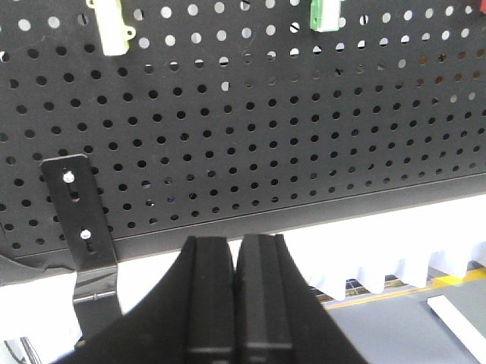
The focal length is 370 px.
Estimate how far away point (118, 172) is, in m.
0.264
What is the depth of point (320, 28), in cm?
23.6
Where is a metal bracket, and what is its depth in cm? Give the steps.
Location: (68, 176)
Edge pixels: (69, 248), (110, 238)
Apparent span = √((110 - 69)² + (248 - 238)²) = 42 px
True span ≈ 3.0 cm
Distance from the camera = focal length · true span / apparent span = 370 · 3.0 / 42 = 26.4 cm
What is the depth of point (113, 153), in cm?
25.8
